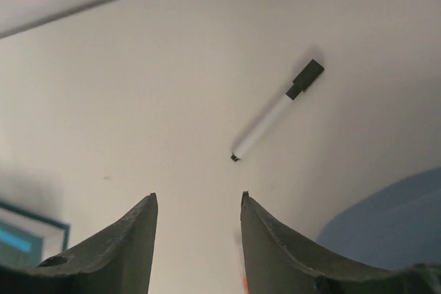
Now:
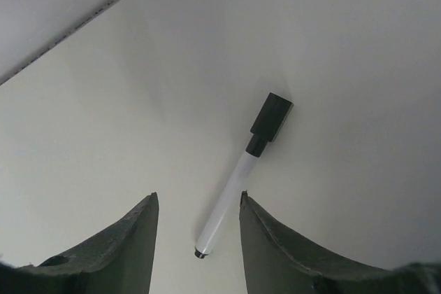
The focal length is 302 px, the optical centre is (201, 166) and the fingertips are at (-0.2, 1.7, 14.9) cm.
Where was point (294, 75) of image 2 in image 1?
[330, 52]
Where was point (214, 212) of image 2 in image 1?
[252, 131]
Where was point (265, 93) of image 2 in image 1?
[309, 59]
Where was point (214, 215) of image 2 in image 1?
[253, 133]
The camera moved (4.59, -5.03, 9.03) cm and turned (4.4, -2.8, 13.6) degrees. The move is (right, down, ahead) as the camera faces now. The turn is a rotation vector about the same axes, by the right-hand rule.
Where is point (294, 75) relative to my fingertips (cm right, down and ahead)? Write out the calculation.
In image 1: (330, 52)
Lens distortion: small
Without the rotation = (330, 52) rotated by (-4.4, 2.8, -13.6) degrees = (316, 47)
Parallax in y = 47 - 75 = -28 px
Pixels from centre = 47 - 166 = -119 px
Depth = (focal length * move down - pixels from centre * move ahead) / parallax = (302 * (-5.03) - (-119) * 9.03) / (-28) = (-1519.06 - (-1074.57)) / (-28) = -444.49 / (-28) = 15.9 cm
Right of the camera = (x - centre x) * depth / focal length = (294 - 201) * 15.9 / 302 = 4.9 cm
Down from the camera = (y - centre y) * depth / focal length = (75 - 166) * 15.9 / 302 = -4.8 cm
Offset = (right, down, depth) - fingertips = (4.9, -4.8, 15.9) - (-0.2, 1.7, 14.9) = (5.1, -6.5, 1.0) cm
Between the fingers? no
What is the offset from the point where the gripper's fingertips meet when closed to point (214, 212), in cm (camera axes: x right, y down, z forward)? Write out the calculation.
In image 1: (252, 131)
Lens distortion: small
Without the rotation = (252, 131) rotated by (-4.4, 2.8, -13.6) degrees = (260, 141)
Parallax in y = 141 - 212 = -71 px
Pixels from centre = 141 - 166 = -25 px
Depth = (focal length * move down - pixels from centre * move ahead) / parallax = (302 * (-5.03) - (-25) * 9.03) / (-71) = (-1519.06 - (-225.75)) / (-71) = -1293.31 / (-71) = 18.2 cm
Right of the camera = (x - centre x) * depth / focal length = (214 - 201) * 18.2 / 302 = 0.8 cm
Down from the camera = (y - centre y) * depth / focal length = (212 - 166) * 18.2 / 302 = 2.8 cm
Offset = (right, down, depth) - fingertips = (0.8, 2.8, 18.2) - (-0.2, 1.7, 14.9) = (1.0, 1.1, 3.3) cm
Between the fingers? no
